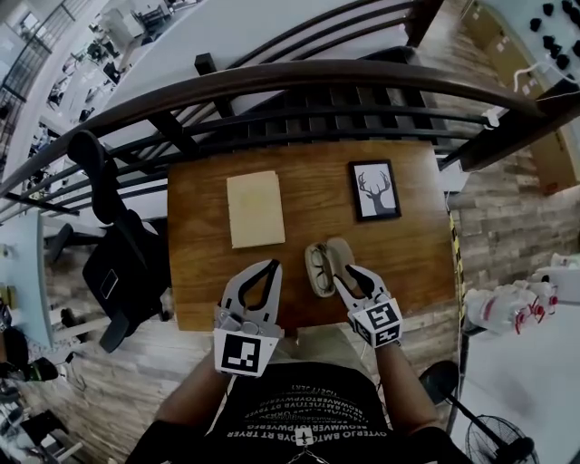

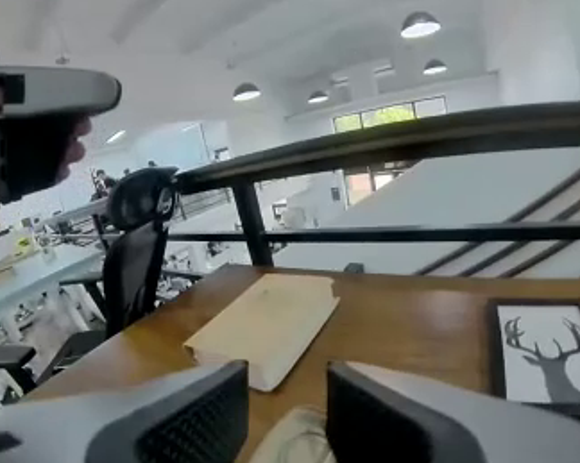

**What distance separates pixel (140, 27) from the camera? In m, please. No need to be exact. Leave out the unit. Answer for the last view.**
3.4

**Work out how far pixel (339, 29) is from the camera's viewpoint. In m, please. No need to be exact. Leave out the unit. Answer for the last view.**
4.5

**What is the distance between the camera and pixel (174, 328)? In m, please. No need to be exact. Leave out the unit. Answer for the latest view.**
0.5

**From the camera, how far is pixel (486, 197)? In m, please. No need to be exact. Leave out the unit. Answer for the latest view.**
1.6

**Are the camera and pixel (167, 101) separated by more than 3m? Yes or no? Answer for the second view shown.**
Yes.

